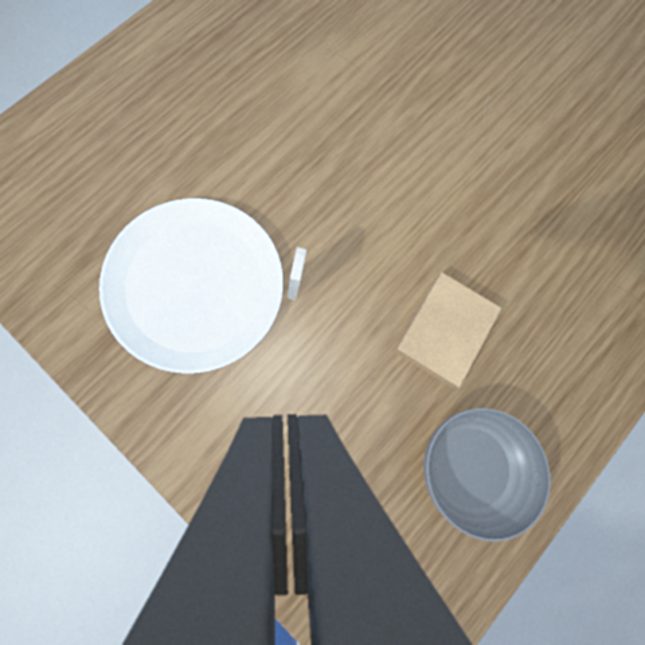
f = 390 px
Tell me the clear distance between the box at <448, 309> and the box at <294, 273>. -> 8 cm
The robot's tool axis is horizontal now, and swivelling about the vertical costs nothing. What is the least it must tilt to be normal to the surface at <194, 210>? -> 60°
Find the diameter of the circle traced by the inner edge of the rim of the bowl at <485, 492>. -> 8 cm
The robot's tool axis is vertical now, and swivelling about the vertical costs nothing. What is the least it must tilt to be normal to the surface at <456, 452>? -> 0°
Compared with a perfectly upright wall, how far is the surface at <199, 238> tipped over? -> 90°
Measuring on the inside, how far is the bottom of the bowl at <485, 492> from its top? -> 2 cm
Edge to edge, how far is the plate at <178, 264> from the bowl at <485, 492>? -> 14 cm
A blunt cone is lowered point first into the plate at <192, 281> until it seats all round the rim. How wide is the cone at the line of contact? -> 13 cm
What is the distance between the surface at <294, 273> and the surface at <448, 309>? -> 12 cm
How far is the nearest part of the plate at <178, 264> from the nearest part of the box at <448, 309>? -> 9 cm
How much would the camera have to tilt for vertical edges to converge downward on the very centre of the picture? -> 14°
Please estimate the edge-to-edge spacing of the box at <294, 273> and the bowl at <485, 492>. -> 13 cm
